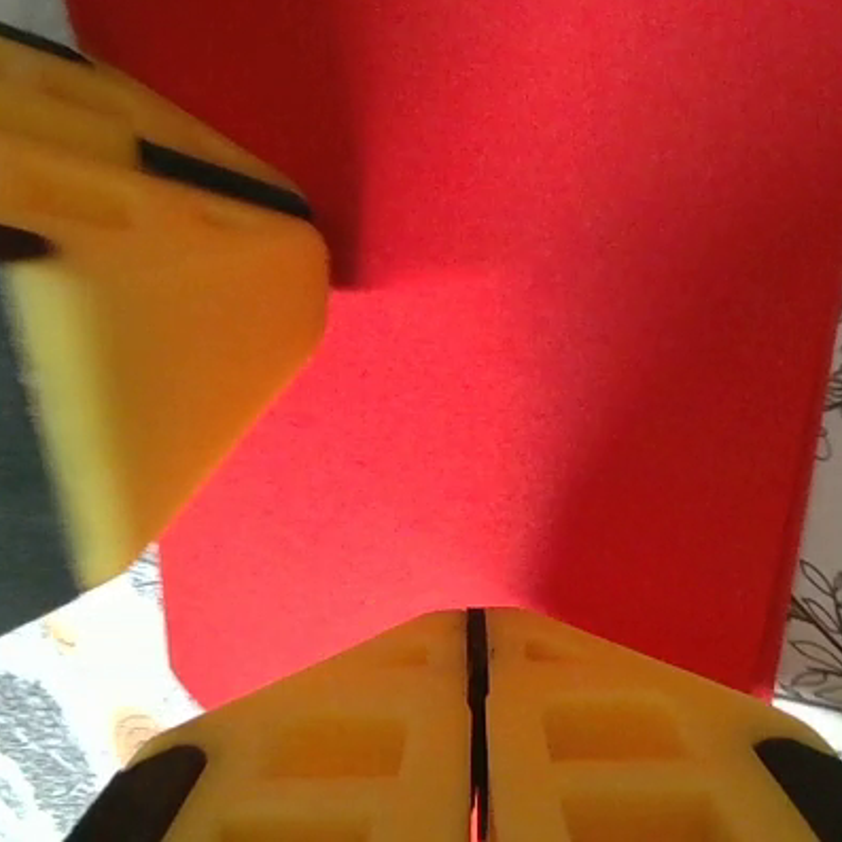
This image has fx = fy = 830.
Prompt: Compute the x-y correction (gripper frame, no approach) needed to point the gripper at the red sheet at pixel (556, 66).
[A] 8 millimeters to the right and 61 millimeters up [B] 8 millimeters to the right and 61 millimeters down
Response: [A] 8 millimeters to the right and 61 millimeters up

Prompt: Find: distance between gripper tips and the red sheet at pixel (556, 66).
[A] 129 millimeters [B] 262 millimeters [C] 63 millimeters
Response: [C] 63 millimeters

